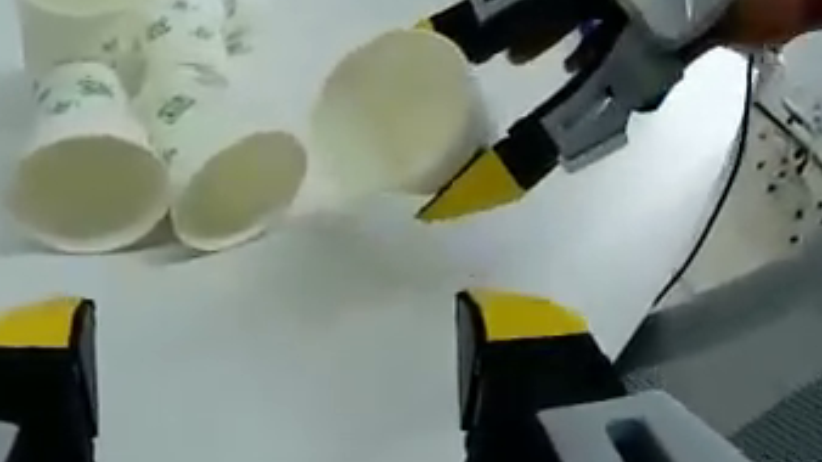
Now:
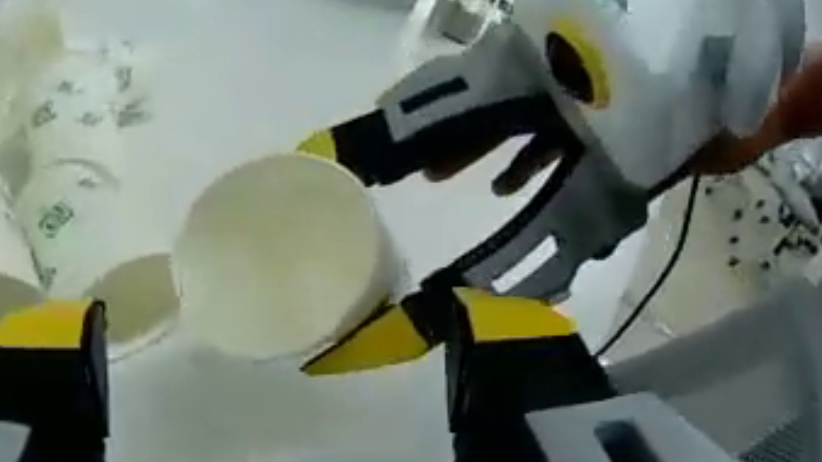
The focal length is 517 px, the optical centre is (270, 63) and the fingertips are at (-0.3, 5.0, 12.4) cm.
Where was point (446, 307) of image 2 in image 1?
[532, 148]
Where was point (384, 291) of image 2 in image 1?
[479, 141]
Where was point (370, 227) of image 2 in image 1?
[467, 88]
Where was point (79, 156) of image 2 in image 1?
[192, 61]
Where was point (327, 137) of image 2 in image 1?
[427, 23]
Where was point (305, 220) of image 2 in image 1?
[417, 83]
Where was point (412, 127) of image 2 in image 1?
[492, 10]
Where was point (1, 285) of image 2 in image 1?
[129, 154]
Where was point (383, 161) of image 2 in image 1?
[473, 43]
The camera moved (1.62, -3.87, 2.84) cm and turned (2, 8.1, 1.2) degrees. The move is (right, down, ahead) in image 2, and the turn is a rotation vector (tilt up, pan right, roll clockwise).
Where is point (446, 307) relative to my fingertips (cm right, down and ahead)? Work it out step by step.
Same point in image 1: (532, 148)
Lens distortion: too large to triangulate
Depth ≈ 15.1 cm
Right of the camera ≈ 5.8 cm
Down from the camera ≈ 8.1 cm
Offset = (right, down, depth) − fingertips = (5.8, 8.1, 15.1) − (-0.3, 5.0, 12.4) = (6.1, 3.1, 2.7) cm
Between the fingers? no
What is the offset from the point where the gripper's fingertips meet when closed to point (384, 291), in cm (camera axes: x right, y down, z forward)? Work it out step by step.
Same point in image 1: (479, 141)
Lens distortion: too large to triangulate
Depth ≈ 15.7 cm
Right of the camera ≈ 3.8 cm
Down from the camera ≈ 7.6 cm
Offset = (right, down, depth) − fingertips = (3.8, 7.6, 15.7) − (-0.3, 5.0, 12.4) = (4.1, 2.6, 3.3) cm
Between the fingers? no
